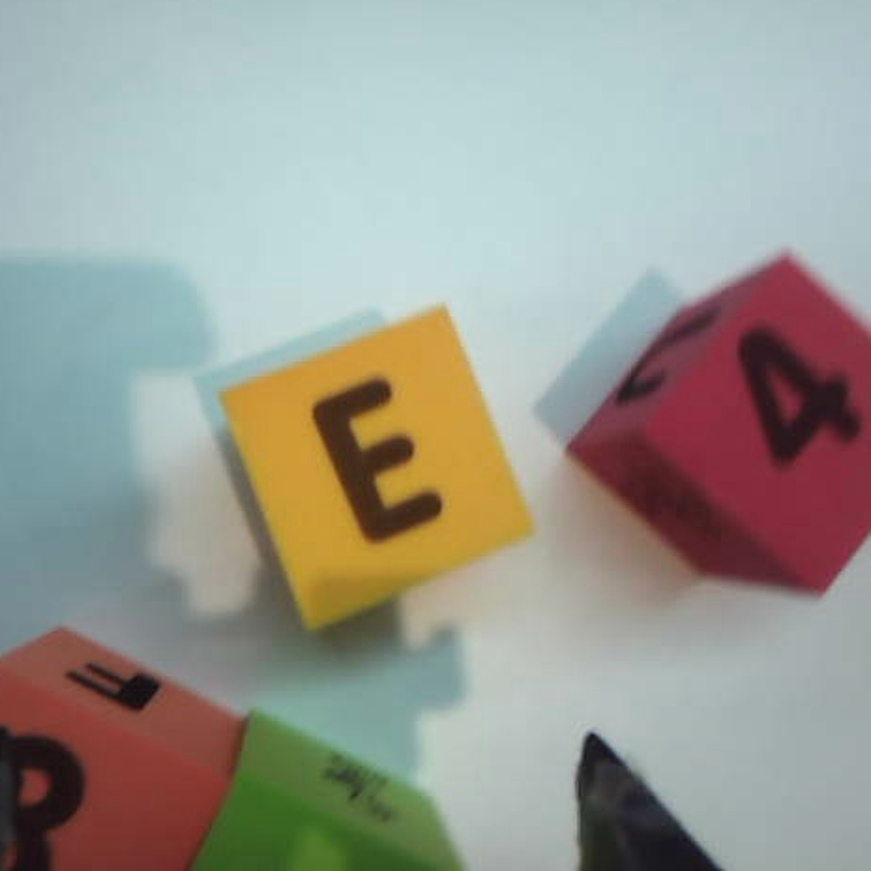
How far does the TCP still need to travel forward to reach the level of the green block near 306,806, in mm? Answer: About 41 mm.
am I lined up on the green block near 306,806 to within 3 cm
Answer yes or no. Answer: No.
